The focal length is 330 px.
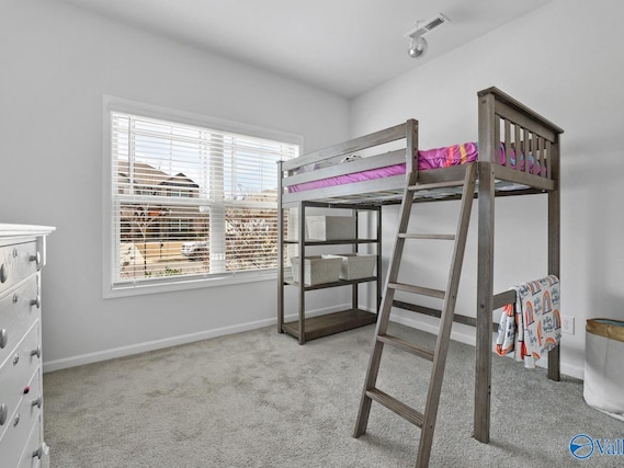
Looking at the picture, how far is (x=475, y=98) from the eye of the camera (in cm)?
271

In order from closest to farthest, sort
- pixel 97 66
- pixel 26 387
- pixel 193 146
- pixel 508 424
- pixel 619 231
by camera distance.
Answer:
pixel 26 387
pixel 508 424
pixel 619 231
pixel 97 66
pixel 193 146

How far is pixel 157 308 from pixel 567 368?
3.04m

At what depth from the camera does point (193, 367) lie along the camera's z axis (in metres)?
2.33

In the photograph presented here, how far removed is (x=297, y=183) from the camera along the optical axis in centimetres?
290

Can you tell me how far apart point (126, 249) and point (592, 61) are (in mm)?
3504

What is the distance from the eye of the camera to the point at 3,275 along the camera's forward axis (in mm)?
760

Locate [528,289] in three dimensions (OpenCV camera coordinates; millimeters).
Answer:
(1156, 299, 1760)

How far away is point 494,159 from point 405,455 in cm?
142

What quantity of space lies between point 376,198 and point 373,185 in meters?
0.74

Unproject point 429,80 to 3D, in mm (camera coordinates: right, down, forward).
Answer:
(1090, -1425, 3057)

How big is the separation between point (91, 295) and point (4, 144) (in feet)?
3.69

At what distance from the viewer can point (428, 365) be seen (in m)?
2.34

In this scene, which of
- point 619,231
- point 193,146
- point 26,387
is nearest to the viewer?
point 26,387

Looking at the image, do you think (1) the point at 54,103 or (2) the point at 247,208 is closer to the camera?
(1) the point at 54,103

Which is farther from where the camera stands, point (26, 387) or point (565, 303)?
point (565, 303)

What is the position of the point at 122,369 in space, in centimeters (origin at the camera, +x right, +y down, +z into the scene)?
(-132, 95, 230)

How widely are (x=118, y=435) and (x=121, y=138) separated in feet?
6.66

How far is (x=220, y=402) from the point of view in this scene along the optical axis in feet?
6.16

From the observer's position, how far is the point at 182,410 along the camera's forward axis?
181 centimetres

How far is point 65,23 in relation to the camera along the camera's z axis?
2.28m

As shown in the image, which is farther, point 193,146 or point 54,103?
point 193,146

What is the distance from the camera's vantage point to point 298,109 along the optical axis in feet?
11.4
